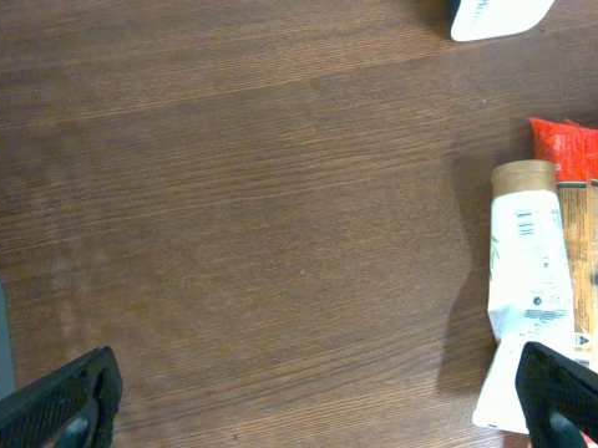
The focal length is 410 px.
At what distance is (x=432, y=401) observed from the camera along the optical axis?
1.065 ft

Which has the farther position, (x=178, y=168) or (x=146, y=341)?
(x=178, y=168)

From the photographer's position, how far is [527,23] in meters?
0.36

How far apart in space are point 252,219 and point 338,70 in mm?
162

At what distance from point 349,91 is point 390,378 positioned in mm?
257

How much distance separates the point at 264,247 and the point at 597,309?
0.884 ft

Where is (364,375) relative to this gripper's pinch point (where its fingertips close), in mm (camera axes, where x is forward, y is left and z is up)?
(235, -50, -91)

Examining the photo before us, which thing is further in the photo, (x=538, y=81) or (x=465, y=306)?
(x=538, y=81)

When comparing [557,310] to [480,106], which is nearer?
[557,310]

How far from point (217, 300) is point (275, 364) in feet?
0.24

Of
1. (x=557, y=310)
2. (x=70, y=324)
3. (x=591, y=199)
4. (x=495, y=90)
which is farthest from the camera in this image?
(x=495, y=90)

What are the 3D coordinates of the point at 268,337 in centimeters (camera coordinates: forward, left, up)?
(33.8, 2.5, -9.5)

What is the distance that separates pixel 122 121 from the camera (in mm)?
376

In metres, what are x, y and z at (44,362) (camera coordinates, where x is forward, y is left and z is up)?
(0.341, 0.209, -0.114)

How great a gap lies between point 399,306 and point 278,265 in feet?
0.36

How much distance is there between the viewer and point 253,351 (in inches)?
13.26

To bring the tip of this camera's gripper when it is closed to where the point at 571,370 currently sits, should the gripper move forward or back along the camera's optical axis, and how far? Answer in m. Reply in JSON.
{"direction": "back", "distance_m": 0.022}

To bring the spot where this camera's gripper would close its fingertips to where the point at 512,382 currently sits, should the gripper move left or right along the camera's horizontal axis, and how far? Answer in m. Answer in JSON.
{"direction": "right", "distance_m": 0.155}

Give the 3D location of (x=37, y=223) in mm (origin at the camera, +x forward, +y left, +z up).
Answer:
(362, 226, 0)

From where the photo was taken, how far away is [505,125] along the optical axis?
1.194 feet

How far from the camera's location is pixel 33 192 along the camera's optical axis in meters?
0.37

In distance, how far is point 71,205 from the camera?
1.194 ft

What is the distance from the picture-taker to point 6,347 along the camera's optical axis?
337 millimetres

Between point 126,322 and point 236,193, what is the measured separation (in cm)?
14.2

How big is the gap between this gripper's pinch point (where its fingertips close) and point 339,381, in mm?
255

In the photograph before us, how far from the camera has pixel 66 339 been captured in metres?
0.34

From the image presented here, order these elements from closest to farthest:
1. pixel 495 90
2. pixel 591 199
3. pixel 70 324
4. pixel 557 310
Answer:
pixel 557 310
pixel 591 199
pixel 70 324
pixel 495 90
